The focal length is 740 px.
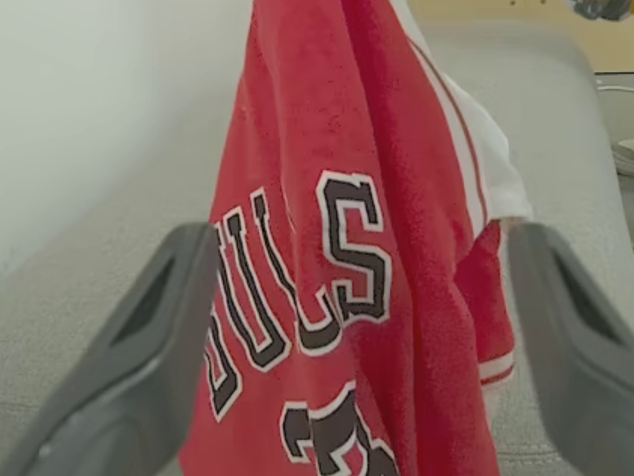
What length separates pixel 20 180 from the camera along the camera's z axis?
3.362 feet

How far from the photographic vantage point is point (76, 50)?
112.0cm

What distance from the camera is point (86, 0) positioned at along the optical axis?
1134 mm

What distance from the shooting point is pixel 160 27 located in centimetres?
133.0
